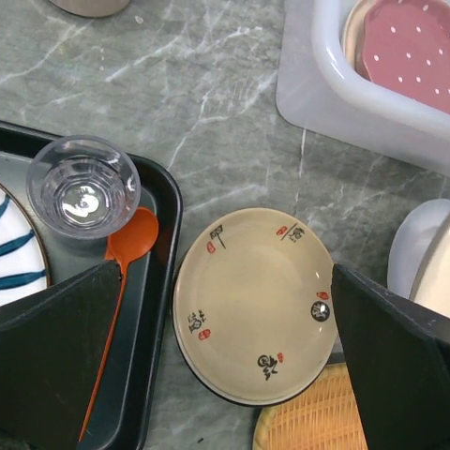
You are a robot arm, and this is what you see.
**Question:** For the orange woven squarish plate located at (321, 419), what's the left/right correction for the gripper?
**Answer:** right by 8.1 cm

**Question:** How far away along the pointing direction is the pink white-dotted plate located at (419, 53) from the gripper fingertips?
**Answer:** 35.1 cm

**Question:** Distance the end effector must still advance to come level with the cream plate located at (256, 328)?
**Answer:** 4.8 cm

**Question:** The gripper needs to line up with the pink white-dotted plate located at (419, 53); what side-to-side move does that take?
**Answer:** right by 21.3 cm

